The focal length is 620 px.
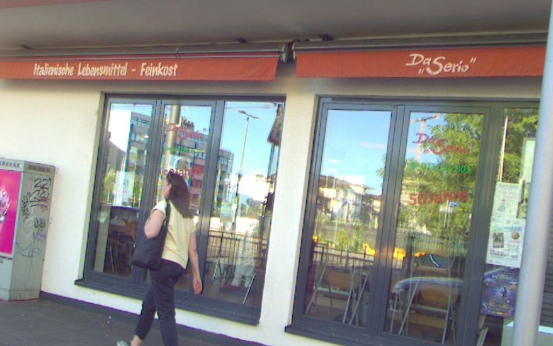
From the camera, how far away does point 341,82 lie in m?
6.39

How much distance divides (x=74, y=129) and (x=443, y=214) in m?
4.95

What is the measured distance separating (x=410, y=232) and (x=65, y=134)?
4635 mm

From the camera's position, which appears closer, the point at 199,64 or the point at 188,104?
the point at 199,64

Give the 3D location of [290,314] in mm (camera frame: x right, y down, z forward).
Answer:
(135, 1408, 6356)

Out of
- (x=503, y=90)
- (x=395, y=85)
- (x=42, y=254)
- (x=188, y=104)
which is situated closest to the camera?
(x=503, y=90)

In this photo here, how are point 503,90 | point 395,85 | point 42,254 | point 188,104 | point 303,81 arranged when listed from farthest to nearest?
1. point 42,254
2. point 188,104
3. point 303,81
4. point 395,85
5. point 503,90

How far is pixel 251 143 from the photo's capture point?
656 inches

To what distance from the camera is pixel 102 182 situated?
7.84 m

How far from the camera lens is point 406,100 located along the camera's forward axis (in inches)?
242

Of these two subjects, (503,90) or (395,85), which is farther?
(395,85)

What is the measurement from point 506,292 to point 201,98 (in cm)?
390

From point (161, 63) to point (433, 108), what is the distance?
9.88ft

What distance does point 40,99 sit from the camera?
8458 mm

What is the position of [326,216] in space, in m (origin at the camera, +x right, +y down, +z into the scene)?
(0.54, 0.46, 6.69)

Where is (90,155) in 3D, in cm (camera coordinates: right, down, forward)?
(-238, -20, 791)

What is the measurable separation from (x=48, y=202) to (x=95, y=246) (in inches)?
35.8

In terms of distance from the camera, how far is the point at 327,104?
653cm

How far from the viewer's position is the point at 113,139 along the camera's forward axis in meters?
8.15

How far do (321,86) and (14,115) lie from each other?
15.3 feet

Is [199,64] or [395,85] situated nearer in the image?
[395,85]

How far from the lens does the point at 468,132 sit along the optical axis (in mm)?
13231

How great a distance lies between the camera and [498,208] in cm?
566
